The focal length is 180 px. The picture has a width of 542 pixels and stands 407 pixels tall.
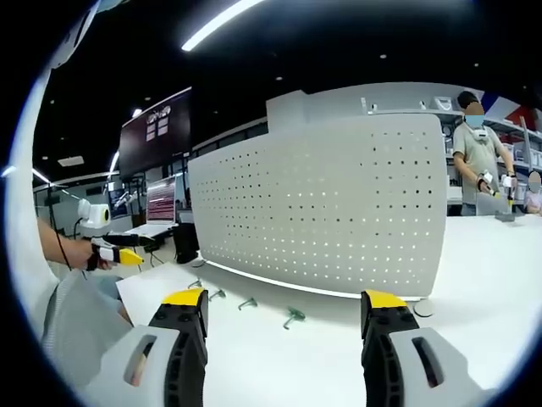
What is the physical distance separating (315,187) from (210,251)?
0.431 m

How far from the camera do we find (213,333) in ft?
0.860

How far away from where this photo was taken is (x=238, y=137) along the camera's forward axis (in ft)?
13.009

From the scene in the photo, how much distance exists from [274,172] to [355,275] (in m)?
0.280

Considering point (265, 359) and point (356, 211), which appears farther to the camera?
point (356, 211)

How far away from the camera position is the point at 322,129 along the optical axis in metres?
0.317

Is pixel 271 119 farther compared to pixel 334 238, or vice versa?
pixel 271 119

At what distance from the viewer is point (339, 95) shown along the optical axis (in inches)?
95.39

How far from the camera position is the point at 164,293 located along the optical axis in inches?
15.11

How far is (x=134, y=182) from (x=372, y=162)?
4.965m

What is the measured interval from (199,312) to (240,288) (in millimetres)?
385

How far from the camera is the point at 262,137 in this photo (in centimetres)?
38.7

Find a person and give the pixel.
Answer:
(478, 157)

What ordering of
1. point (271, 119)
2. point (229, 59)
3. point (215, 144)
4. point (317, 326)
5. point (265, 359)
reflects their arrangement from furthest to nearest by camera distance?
1. point (215, 144)
2. point (271, 119)
3. point (229, 59)
4. point (317, 326)
5. point (265, 359)

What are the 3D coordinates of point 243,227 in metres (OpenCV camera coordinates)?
(-0.098, 0.051, 0.467)

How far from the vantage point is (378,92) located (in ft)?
6.785

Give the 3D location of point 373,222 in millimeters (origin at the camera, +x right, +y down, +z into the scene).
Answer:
(172, 26, 299)

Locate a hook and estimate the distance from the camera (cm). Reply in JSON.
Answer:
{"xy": [293, 317], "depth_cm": 30.7}

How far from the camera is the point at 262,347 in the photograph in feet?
0.767
